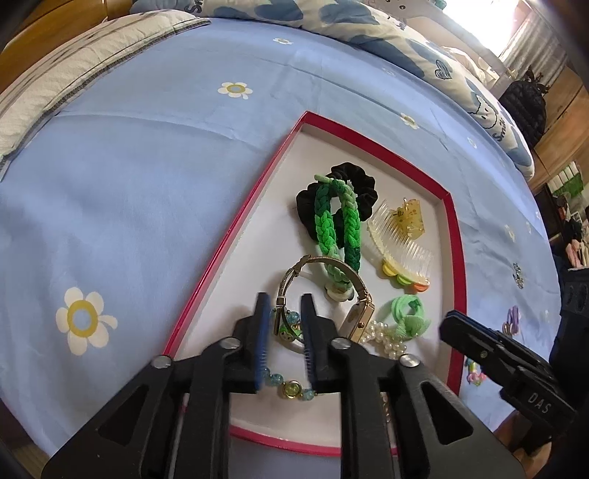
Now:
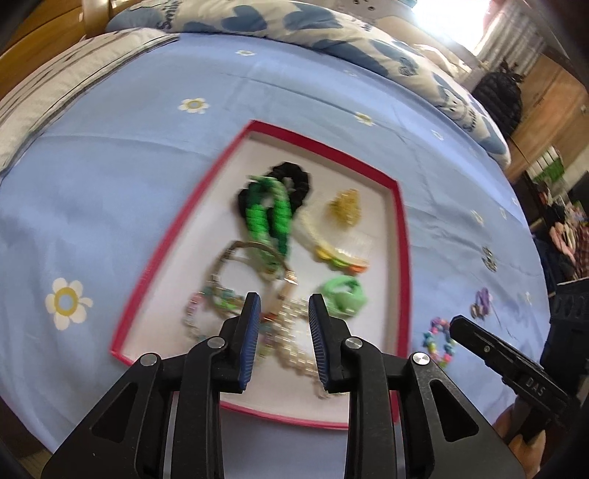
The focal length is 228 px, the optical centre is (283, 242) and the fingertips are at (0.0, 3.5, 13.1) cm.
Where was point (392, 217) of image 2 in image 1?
[446, 230]
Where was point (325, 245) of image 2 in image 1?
[390, 260]
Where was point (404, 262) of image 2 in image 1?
[459, 281]
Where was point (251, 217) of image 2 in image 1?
[321, 226]
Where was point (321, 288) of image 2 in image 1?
[389, 309]
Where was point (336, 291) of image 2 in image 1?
[403, 313]
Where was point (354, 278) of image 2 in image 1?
[416, 297]
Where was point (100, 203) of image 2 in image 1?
[123, 195]
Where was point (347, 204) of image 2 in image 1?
[410, 215]
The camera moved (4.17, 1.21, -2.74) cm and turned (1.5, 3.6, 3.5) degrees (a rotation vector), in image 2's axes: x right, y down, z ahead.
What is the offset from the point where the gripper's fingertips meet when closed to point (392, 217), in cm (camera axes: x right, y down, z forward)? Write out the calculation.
Same point in image 1: (446, 230)
Lens distortion: too large to triangulate
Estimated depth ≈ 26.0 cm
Right of the camera ≈ 13.7 cm
Down from the camera ≈ -3.2 cm
Offset = (right, down, depth) − fingertips = (13.7, -3.2, 26.0) − (0.0, 3.5, 13.1) = (13.7, -6.7, 12.9) cm
If I closed now, would that point be between the fingertips? no
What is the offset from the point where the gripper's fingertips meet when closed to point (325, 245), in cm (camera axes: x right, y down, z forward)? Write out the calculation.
Same point in image 1: (390, 260)
Lens distortion: too large to triangulate
Estimated depth ≈ 20.9 cm
Right of the camera = (x − centre x) × depth / focal length = (325 − 283) × 20.9 / 228 = 3.8 cm
Down from the camera = (y − centre y) × depth / focal length = (245 − 242) × 20.9 / 228 = 0.3 cm
Offset = (right, down, depth) − fingertips = (3.8, 0.3, 20.9) − (0.0, 3.5, 13.1) = (3.8, -3.2, 7.8) cm
If I closed now, would that point be between the fingertips? no
